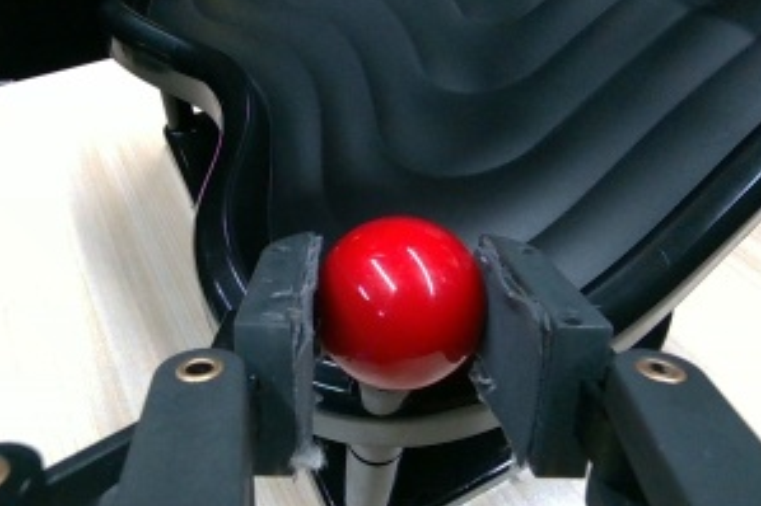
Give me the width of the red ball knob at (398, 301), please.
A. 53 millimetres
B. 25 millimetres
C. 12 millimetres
B
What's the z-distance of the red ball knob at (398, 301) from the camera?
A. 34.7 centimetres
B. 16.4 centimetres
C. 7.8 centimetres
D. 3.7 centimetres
C
